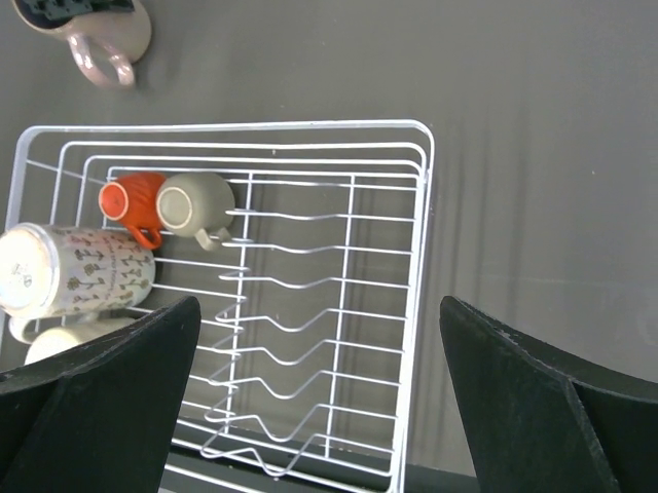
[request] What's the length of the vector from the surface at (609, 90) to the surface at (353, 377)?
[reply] ~35.0 cm
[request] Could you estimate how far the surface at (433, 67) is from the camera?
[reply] ~39.8 cm
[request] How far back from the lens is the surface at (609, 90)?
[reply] ~35.3 cm
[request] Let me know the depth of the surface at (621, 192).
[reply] ~34.3 cm
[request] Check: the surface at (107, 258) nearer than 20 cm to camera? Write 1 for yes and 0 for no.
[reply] 0
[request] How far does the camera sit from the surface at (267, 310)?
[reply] ~42.7 cm
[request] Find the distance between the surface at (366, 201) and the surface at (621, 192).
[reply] ~22.3 cm
